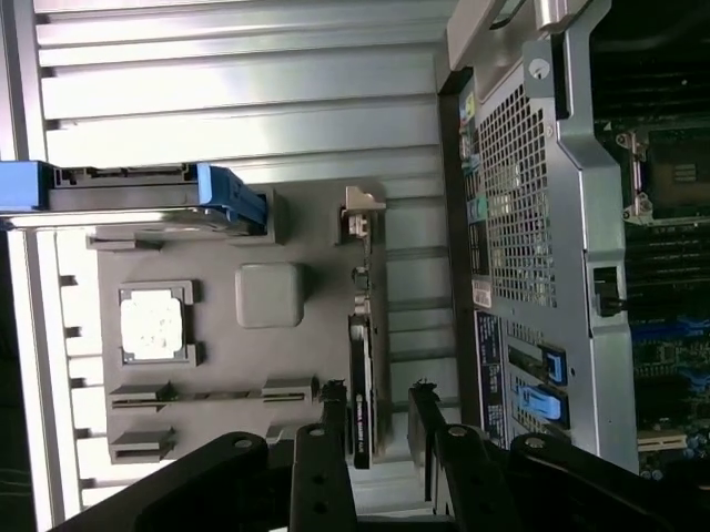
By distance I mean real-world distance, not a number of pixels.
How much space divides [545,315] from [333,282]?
0.538 ft

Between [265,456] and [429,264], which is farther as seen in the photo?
[429,264]

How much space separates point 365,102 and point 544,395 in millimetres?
242

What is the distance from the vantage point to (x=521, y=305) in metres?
0.24

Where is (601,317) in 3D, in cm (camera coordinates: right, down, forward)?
(9.9, 1.9, 17.4)

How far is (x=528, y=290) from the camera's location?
0.751 ft

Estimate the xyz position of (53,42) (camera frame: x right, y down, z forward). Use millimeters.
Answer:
(-232, -177, 333)

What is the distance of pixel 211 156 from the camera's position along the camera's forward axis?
0.34 metres

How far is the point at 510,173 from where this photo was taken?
240mm

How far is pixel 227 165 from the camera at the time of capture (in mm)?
336

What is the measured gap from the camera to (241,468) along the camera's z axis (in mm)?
93

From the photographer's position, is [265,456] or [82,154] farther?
[82,154]

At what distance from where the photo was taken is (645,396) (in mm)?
327

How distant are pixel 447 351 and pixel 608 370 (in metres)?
0.17

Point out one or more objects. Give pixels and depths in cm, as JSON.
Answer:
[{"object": "open case", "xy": [523, 201], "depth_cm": 22.7}, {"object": "gpu", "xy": [364, 366], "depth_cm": 26.1}, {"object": "grey tray", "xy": [294, 366], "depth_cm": 33.5}]

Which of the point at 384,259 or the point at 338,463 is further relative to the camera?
the point at 384,259

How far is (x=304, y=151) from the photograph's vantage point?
1.101ft

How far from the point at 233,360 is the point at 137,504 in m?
0.26
